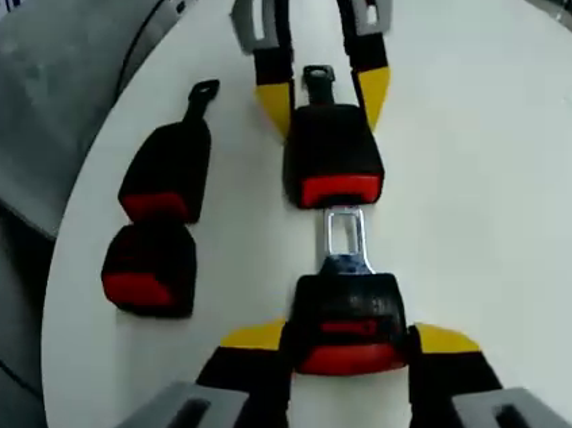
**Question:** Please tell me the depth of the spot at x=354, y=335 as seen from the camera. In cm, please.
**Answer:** 10.7 cm

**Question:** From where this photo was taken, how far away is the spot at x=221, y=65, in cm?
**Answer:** 28.2 cm

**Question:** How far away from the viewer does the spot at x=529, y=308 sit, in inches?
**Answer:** 4.8 in

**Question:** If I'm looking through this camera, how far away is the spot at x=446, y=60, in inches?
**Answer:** 10.7 in

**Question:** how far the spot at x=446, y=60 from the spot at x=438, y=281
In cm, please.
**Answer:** 28.2 cm

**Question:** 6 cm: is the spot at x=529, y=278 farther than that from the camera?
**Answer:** yes

